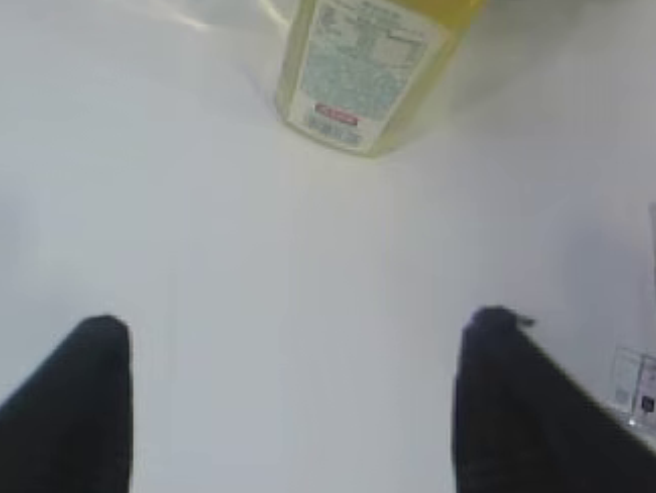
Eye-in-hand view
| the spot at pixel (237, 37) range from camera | 441 millimeters |
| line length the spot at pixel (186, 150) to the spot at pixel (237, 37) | 60 millimeters |
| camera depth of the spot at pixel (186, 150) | 422 millimeters |
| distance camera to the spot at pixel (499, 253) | 431 millimeters |
